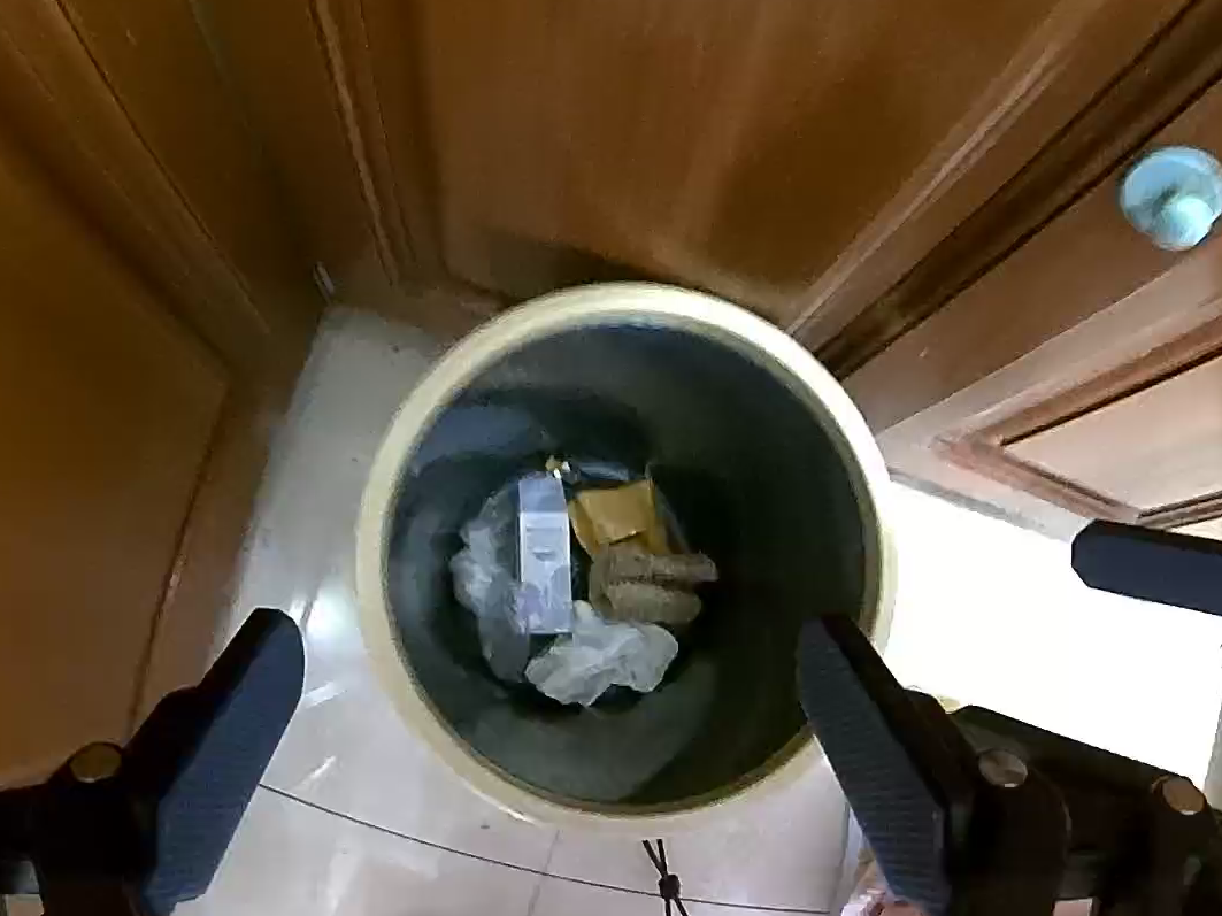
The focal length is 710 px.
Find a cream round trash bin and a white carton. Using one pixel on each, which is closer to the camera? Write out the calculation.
Cream round trash bin: pixel (398, 447), depth ≈ 26.1 cm
White carton: pixel (542, 545), depth ≈ 47.8 cm
Compare the depths: 26.1 < 47.8
Closer to the camera: cream round trash bin
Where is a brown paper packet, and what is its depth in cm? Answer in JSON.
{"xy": [613, 516], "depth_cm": 48.9}
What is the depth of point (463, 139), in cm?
28.1
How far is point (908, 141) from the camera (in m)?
0.193
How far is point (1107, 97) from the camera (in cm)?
13.5
